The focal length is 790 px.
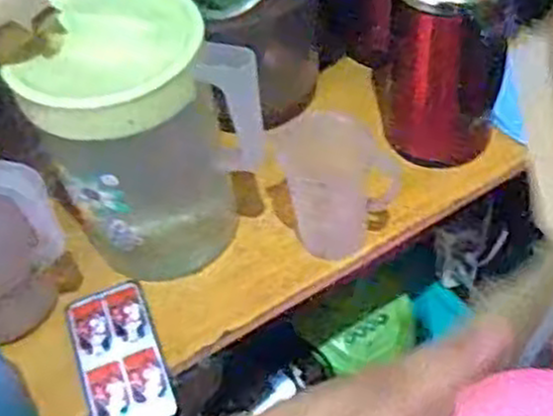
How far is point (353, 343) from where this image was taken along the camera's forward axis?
2.732ft

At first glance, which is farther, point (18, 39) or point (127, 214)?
point (127, 214)

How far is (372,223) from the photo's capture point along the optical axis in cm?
82.6

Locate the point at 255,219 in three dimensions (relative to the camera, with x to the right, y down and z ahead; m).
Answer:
(-0.021, 0.013, 0.882)

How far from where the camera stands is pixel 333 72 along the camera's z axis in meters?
1.083

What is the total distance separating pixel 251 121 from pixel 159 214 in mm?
138

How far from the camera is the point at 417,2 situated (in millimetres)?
761

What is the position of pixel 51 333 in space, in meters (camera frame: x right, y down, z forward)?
(-0.225, 0.127, 0.833)

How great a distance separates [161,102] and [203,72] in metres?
0.043

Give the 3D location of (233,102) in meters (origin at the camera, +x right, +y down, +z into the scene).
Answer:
(-0.036, -0.092, 0.701)

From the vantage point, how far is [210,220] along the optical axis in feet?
2.710

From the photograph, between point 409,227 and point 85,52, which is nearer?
point 85,52

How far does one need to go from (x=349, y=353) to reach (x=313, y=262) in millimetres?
114

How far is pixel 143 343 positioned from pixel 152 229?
11.1cm

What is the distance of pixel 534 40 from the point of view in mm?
1042

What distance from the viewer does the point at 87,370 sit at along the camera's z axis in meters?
0.763

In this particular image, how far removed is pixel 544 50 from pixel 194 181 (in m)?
0.547

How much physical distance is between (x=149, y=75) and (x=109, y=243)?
0.651ft

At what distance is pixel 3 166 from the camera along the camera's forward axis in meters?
0.678

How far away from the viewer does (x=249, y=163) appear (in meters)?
0.761
